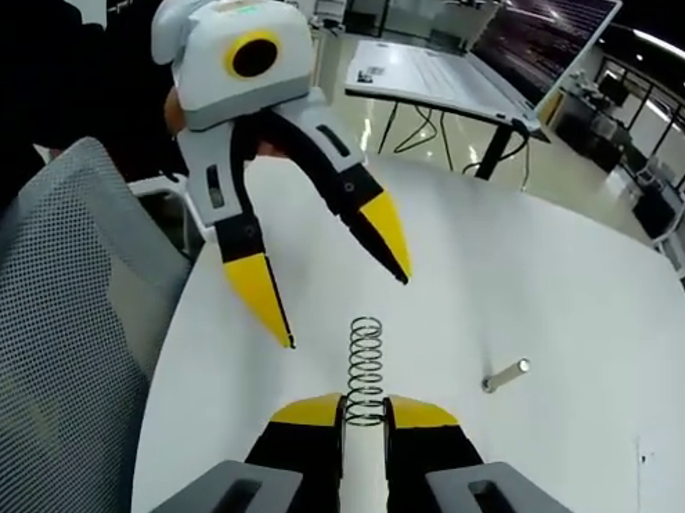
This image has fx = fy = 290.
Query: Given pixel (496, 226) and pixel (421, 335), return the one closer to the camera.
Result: pixel (421, 335)
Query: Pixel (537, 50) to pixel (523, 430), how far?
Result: 491mm
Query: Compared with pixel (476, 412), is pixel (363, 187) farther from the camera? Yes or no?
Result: no
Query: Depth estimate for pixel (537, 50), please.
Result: 276mm
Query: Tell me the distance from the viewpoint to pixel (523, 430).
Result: 201mm
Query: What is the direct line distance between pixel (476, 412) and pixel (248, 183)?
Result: 372mm
